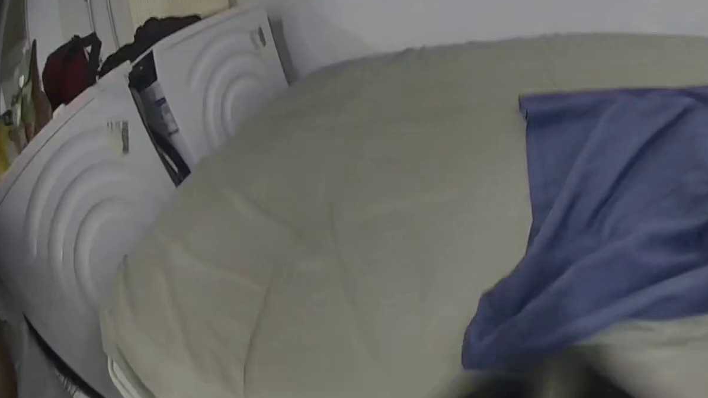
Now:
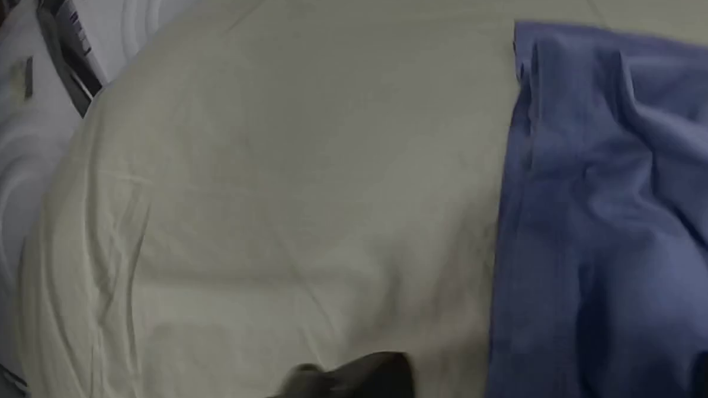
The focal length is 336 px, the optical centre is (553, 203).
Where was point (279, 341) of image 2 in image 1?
[440, 193]
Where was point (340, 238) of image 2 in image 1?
[464, 162]
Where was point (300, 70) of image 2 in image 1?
[407, 119]
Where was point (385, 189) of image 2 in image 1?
[479, 148]
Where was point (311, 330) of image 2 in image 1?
[456, 187]
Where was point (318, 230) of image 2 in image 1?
[452, 162]
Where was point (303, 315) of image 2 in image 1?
[452, 184]
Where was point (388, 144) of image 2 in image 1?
[475, 137]
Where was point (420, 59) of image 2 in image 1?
[477, 110]
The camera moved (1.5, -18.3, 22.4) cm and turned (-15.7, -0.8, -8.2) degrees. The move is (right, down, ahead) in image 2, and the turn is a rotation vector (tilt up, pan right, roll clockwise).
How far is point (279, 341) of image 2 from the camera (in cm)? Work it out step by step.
In image 1: (440, 193)
Lens distortion: too large to triangulate
Estimated depth ~ 11.0 cm
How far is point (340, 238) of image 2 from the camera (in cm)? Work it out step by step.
In image 1: (464, 162)
Lens distortion: too large to triangulate
Estimated depth ~ 13.9 cm
